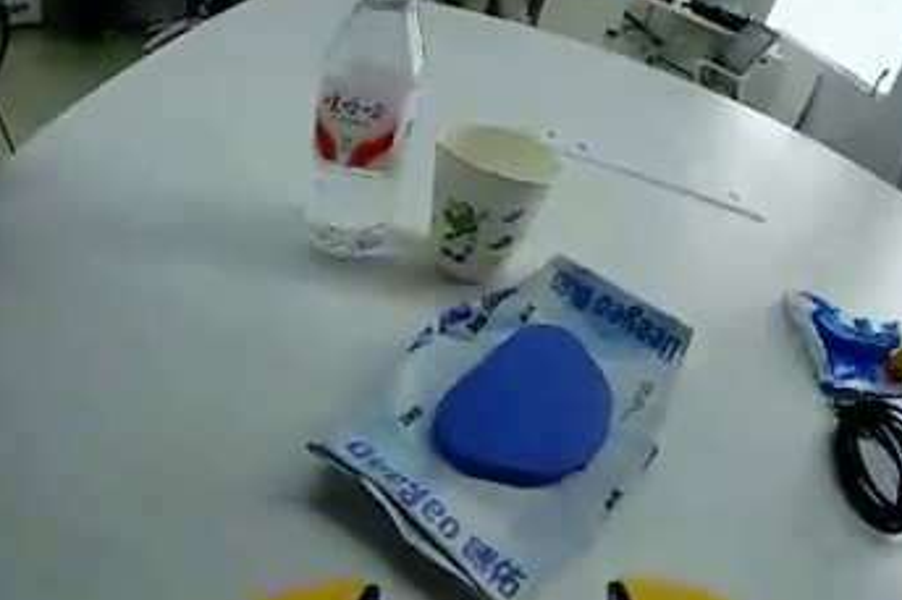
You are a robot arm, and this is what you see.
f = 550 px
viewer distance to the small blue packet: 0.39 meters
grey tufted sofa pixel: No grey tufted sofa in this image
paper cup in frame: Yep
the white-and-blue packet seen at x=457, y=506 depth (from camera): 0.22 meters
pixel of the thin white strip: x=648, y=179
